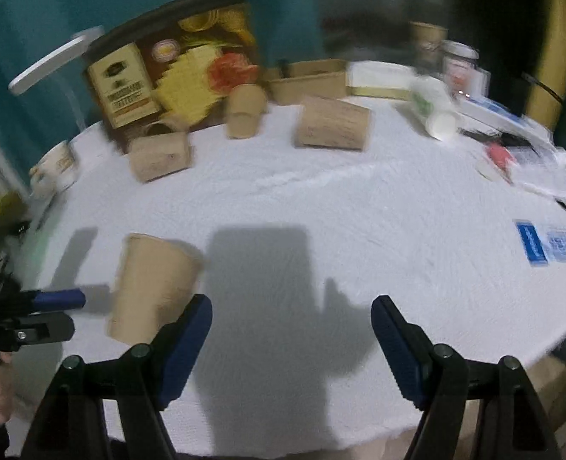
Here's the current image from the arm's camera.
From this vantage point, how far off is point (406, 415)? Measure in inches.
5.0 in

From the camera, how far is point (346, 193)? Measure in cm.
27.0 cm

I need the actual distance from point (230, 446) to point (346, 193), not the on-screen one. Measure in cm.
25.8 cm

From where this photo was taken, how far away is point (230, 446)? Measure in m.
0.134 m

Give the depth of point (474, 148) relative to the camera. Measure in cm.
28.1 cm

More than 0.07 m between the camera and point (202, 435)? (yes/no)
yes

